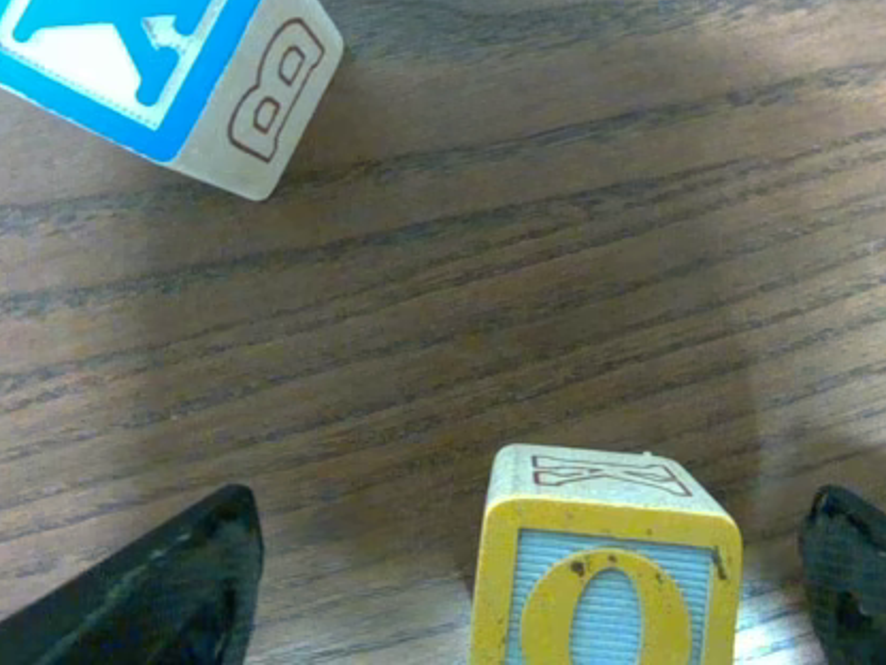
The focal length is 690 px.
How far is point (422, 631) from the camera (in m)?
0.111
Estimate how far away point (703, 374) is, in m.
0.113
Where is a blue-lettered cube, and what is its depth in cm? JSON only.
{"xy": [150, 24], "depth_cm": 8.3}
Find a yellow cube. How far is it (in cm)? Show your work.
Position in the image: (610, 544)
Endpoints: (480, 555), (740, 555)
Apparent span = 740 - 480 = 260 px
True span ≈ 3.1 cm
Depth = focal length × true span / apparent span = 690 × 3.1 / 260 = 8.2 cm
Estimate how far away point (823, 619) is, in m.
0.087
